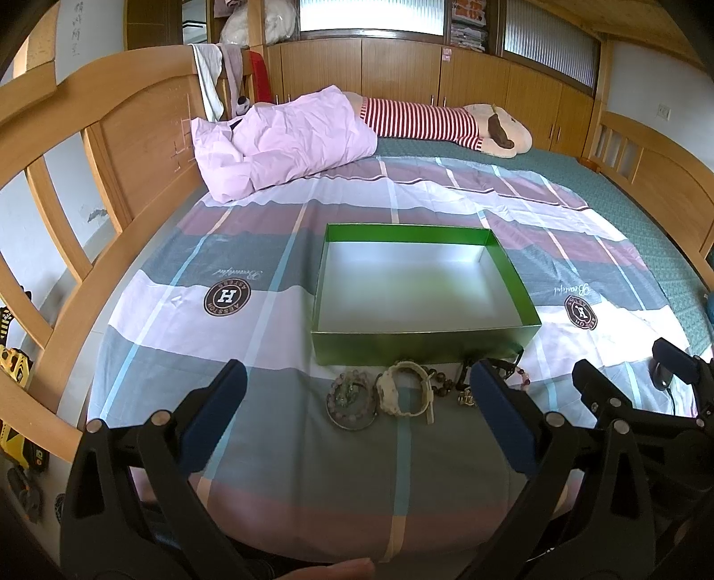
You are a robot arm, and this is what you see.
(1) Quick sanity check: the point at <369, 173> more than 100 cm out from the camera?
Solution: nope
(2) Quick sanity check: the point at <427, 140> more than 70 cm out from the camera?
Solution: yep
(3) Quick sanity check: the point at <300, 321> more than 30 cm out from the camera?
Solution: yep
